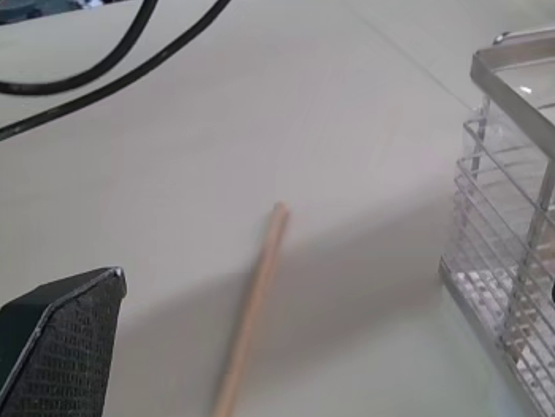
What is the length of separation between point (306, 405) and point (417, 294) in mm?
94

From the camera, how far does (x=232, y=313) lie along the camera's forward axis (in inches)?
13.39

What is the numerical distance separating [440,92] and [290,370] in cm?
29.9

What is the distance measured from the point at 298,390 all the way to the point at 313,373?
13 millimetres

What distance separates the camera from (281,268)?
1.202 ft

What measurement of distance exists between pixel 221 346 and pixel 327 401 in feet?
0.21

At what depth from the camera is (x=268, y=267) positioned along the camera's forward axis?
36.5cm

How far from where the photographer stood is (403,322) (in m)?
0.33

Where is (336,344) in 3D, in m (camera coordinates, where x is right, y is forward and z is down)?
(0.031, 0.321, 0.070)

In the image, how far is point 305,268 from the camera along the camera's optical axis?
14.38 inches

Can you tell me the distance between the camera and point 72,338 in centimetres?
7.7

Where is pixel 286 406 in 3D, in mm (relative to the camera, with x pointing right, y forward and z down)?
(4, 292, 94)

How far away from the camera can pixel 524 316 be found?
29.6cm

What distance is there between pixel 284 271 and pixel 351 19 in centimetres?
36.0

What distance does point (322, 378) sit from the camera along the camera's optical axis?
30.5 cm

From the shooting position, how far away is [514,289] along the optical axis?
28.9cm

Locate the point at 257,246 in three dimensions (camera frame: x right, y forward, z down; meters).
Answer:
(-0.012, 0.383, 0.024)
